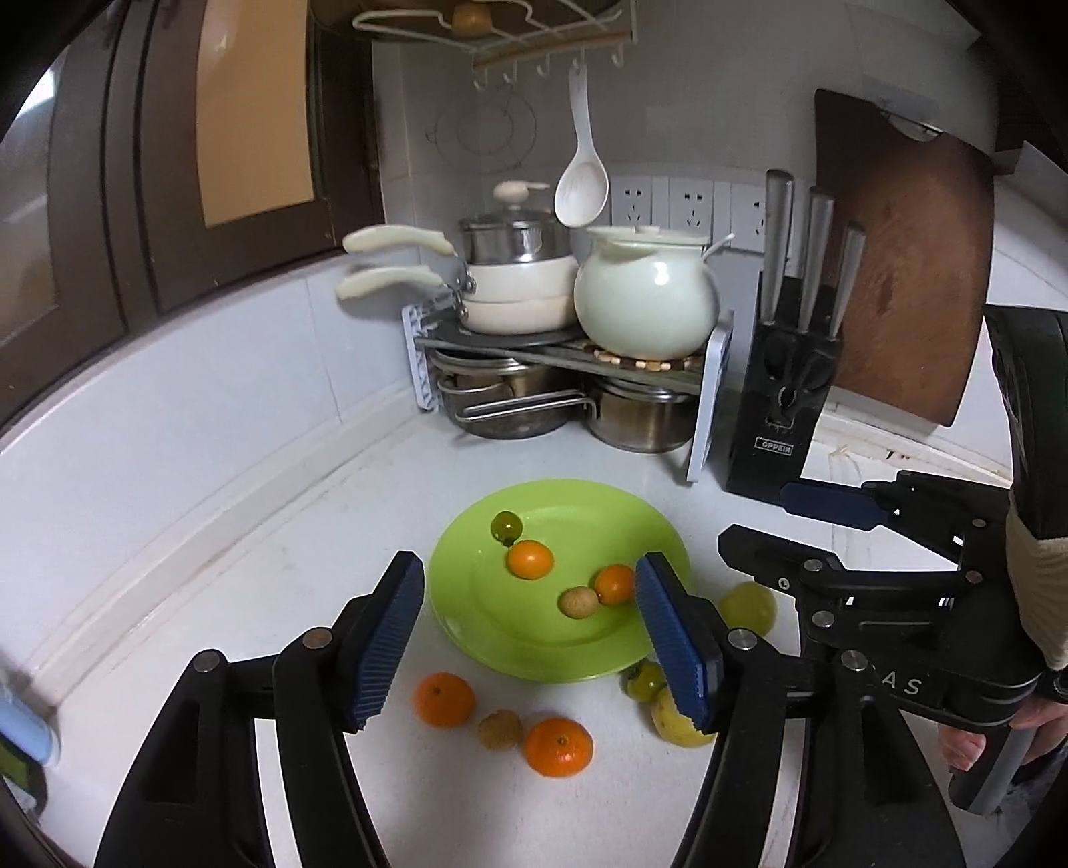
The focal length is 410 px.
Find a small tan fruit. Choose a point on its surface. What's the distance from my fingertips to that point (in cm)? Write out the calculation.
Where the fingertips would meet: at (528, 559), depth: about 13.1 cm
Small tan fruit: at (578, 601), depth: about 29.3 cm
Ahead = object depth - fingertip depth = 29.3 - 13.1 = 16.2 cm
Right of the fingertips: about 3.7 cm
Down from the fingertips: about 7.7 cm
Total distance = sqrt(ahead^2 + right^2 + down^2) = sqrt(16.2^2 + 3.7^2 + 7.7^2) = 18.3 cm
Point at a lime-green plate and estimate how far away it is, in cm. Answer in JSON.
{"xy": [521, 641], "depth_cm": 28.3}
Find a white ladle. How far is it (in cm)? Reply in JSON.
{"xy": [583, 181], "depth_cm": 40.4}
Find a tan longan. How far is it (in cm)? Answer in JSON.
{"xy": [499, 730], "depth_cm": 21.4}
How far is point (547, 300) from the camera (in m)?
0.450
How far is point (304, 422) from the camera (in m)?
0.456
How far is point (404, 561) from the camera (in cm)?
11.1
